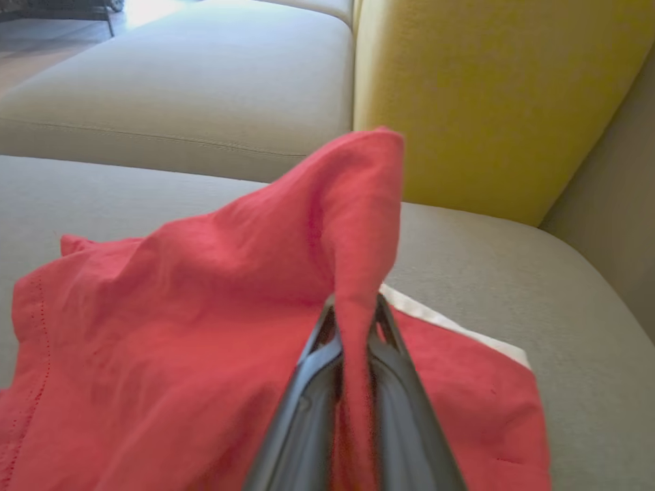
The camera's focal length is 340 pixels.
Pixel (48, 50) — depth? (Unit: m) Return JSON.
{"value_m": 2.054}
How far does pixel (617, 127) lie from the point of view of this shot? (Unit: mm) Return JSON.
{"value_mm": 408}
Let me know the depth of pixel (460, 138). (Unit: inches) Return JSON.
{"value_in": 16.8}
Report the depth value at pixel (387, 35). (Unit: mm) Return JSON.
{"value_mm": 418}
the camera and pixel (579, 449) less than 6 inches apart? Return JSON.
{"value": false}
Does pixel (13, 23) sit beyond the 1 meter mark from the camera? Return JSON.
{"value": true}
